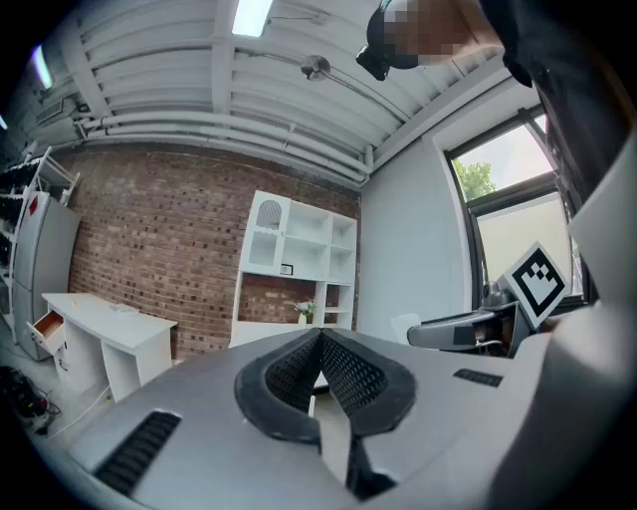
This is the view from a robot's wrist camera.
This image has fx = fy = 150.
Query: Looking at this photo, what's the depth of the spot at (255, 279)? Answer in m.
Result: Close to 1.304 meters.
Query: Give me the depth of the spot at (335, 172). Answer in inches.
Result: Around 68.4 inches.
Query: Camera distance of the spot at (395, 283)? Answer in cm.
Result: Somewhere near 137.9 centimeters.
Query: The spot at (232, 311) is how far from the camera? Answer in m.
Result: That's 1.174 meters.
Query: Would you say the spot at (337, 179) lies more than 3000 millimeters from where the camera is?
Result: no
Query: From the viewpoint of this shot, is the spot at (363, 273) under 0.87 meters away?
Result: no
